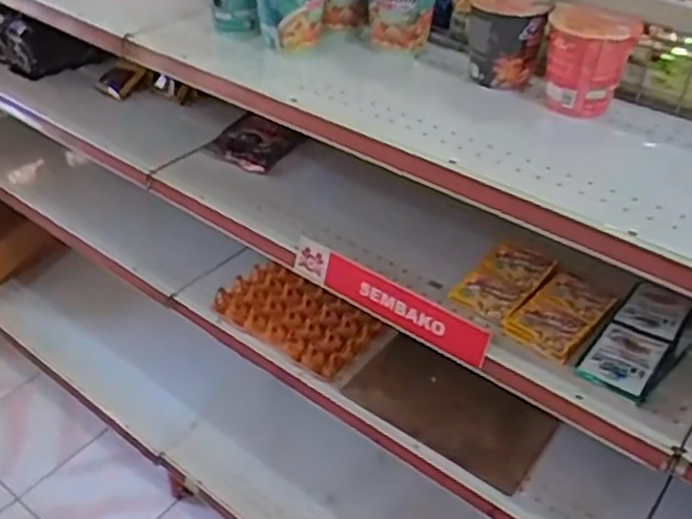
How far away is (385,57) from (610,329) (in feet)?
1.558

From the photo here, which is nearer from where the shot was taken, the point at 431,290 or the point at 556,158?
the point at 556,158

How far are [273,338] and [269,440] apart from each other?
0.470m

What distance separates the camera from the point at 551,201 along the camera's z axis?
76.0 cm

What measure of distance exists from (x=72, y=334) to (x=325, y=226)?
1018mm

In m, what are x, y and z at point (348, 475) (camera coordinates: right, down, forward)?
(0.006, 0.488, 1.642)

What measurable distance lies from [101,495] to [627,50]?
1466 mm

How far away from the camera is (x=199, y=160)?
1.233 meters

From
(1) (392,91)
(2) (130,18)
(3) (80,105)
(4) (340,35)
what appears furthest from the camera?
(3) (80,105)

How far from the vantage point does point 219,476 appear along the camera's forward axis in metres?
1.518

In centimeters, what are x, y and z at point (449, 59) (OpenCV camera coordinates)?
(14.7, -28.5, 103.6)

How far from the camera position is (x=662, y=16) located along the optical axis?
0.906m

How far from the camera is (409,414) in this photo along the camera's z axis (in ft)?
3.959

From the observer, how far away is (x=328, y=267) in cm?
102.0

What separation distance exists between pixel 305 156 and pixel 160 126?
0.342 metres

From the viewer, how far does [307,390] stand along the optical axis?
1238 mm

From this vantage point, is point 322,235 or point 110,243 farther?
point 110,243

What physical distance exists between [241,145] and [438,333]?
51.0 cm

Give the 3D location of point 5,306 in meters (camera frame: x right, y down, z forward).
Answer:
(-0.875, 0.120, 1.871)

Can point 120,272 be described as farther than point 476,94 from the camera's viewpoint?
Yes

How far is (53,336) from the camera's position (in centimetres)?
185.0

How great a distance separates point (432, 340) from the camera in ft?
3.133

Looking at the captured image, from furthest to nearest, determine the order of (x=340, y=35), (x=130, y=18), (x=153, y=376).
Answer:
(x=153, y=376) > (x=130, y=18) > (x=340, y=35)
